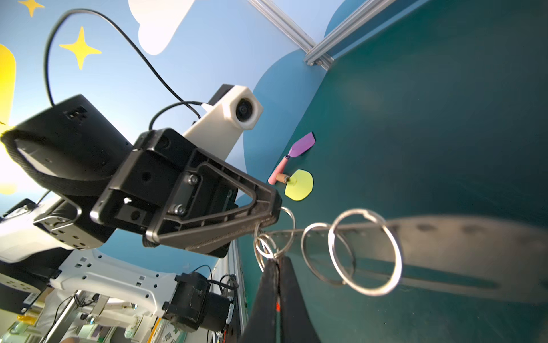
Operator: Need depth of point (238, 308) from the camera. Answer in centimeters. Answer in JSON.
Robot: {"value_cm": 44.1}
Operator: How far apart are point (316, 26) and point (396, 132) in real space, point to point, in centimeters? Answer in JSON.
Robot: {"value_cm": 52.3}
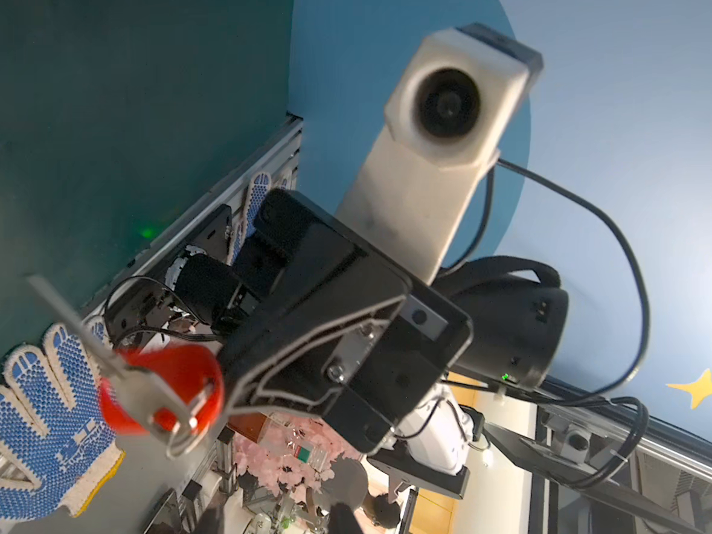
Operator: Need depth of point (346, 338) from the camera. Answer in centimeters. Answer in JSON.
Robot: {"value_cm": 15.2}
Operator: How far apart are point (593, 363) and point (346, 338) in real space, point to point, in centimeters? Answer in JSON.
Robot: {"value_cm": 68.8}
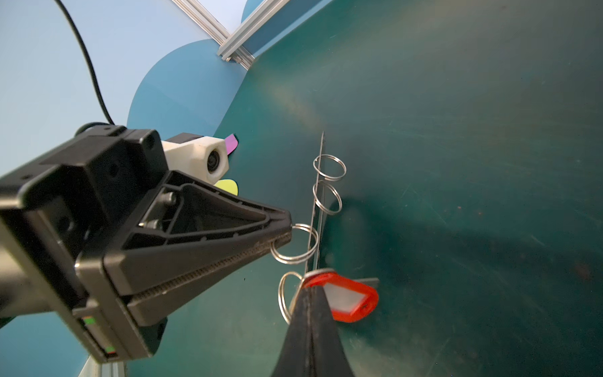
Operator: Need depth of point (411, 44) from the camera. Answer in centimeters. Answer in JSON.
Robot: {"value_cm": 23.3}
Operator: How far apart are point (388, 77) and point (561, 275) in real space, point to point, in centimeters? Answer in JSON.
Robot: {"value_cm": 20.4}
